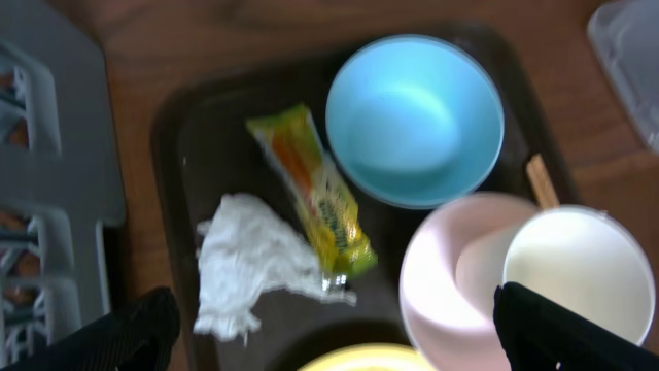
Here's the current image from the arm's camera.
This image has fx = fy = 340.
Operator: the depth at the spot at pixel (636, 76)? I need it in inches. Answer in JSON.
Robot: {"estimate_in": 11.1}
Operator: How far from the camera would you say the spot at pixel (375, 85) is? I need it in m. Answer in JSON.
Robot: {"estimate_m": 0.261}
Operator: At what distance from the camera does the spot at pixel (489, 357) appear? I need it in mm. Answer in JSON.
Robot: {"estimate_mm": 220}
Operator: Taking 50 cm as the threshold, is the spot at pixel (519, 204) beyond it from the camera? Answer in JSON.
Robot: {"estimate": false}
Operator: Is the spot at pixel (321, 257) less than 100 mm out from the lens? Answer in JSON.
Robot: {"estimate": false}
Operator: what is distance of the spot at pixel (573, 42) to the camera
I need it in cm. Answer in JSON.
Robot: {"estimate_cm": 29.4}
